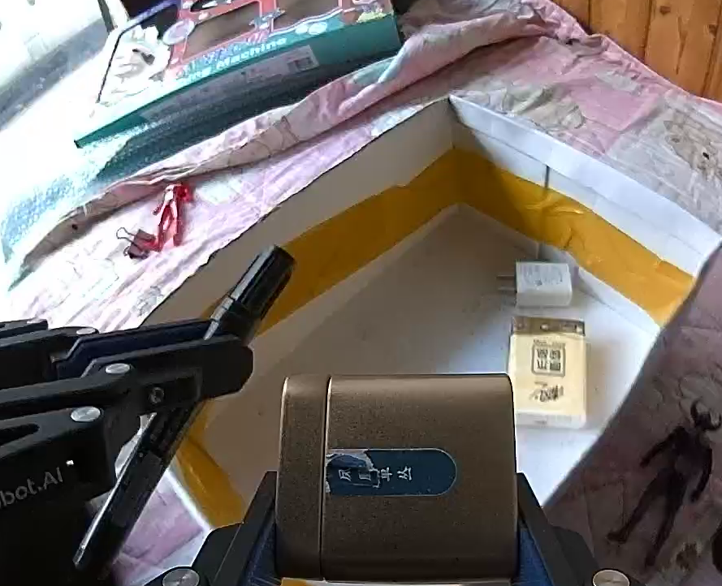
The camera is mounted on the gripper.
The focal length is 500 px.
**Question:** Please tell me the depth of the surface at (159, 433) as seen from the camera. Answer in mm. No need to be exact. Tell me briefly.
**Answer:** Looks like 149 mm.

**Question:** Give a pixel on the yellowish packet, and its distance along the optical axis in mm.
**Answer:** (548, 382), 303 mm

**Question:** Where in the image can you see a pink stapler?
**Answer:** This image doesn't seem to have a pink stapler in it.

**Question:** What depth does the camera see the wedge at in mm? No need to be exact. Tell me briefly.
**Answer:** I can't see the wedge here.

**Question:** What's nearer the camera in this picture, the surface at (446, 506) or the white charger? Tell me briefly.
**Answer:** That's the surface at (446, 506).

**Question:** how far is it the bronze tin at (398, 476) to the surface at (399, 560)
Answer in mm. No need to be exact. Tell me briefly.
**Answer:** ~17 mm

